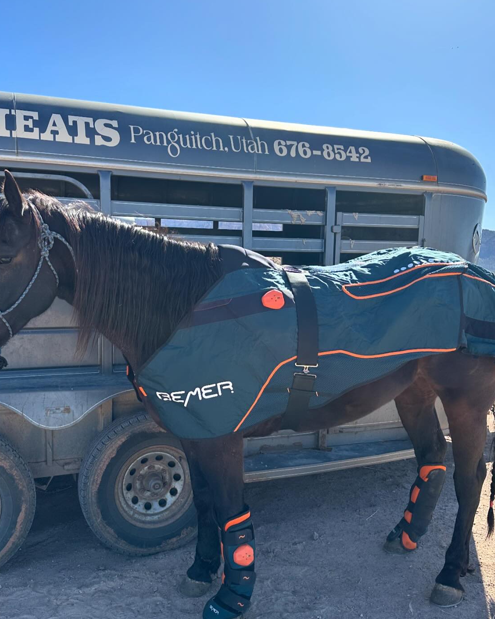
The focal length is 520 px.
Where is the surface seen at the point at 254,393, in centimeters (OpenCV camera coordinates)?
(4, 43, 262)

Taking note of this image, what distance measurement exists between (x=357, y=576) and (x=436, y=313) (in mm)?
1748

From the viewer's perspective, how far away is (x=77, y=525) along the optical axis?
381cm

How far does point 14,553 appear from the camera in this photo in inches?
123

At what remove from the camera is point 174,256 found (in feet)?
9.22

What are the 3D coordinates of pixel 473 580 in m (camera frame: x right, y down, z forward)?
(1.45, 1.74, 3.31)

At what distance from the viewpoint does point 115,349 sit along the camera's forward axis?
3.46 metres

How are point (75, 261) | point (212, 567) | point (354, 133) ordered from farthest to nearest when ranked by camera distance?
point (354, 133)
point (212, 567)
point (75, 261)

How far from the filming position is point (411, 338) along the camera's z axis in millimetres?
2950

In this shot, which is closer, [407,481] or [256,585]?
[256,585]

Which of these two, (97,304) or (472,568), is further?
(472,568)

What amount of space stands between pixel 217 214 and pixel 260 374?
1.51 metres

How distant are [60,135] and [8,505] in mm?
2346

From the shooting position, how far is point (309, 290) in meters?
2.81

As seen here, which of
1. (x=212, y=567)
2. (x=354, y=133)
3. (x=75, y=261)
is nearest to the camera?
(x=75, y=261)

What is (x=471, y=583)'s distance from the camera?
3.28m

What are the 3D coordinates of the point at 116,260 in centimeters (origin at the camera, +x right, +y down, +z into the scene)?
(-68, -26, 269)

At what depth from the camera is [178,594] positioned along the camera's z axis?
302 cm

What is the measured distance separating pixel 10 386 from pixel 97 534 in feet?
3.70

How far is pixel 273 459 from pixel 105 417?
4.14 feet

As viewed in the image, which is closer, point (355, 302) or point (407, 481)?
point (355, 302)

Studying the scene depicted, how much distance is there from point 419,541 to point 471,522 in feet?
1.96

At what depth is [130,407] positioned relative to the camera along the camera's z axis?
357cm
